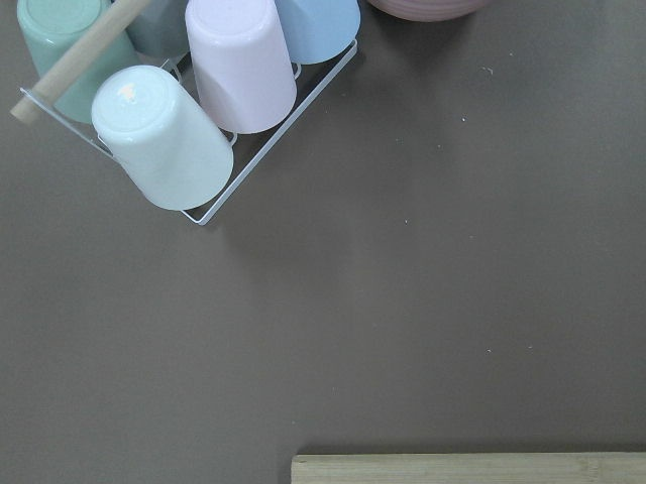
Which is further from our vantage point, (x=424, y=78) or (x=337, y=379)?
(x=424, y=78)

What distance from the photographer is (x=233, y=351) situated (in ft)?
1.378

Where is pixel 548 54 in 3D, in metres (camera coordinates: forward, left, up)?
(0.444, -0.213, 0.180)

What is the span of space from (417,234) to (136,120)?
254mm

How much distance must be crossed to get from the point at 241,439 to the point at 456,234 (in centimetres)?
26.3

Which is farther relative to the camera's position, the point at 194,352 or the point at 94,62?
the point at 194,352

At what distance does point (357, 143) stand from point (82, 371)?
0.327 m

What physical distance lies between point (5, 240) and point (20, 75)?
166 mm

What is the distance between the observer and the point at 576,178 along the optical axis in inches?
16.81

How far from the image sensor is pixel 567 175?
0.428 metres

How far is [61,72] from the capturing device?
0.914ft

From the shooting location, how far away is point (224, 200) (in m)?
0.436

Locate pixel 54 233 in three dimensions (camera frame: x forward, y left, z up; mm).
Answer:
(442, 254, 11)

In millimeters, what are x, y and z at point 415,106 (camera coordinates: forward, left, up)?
(443, -87, 131)

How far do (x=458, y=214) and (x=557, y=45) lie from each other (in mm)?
190

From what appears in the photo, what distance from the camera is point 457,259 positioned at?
16.63 inches

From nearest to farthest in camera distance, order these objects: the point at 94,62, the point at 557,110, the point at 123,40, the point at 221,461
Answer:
the point at 94,62 < the point at 123,40 < the point at 221,461 < the point at 557,110

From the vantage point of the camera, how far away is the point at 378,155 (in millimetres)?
438

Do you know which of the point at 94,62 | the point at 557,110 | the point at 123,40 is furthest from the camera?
the point at 557,110

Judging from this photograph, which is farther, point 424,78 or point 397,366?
point 424,78

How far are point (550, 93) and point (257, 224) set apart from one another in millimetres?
300

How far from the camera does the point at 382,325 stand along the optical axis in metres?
0.418

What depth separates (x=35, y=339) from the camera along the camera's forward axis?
429mm
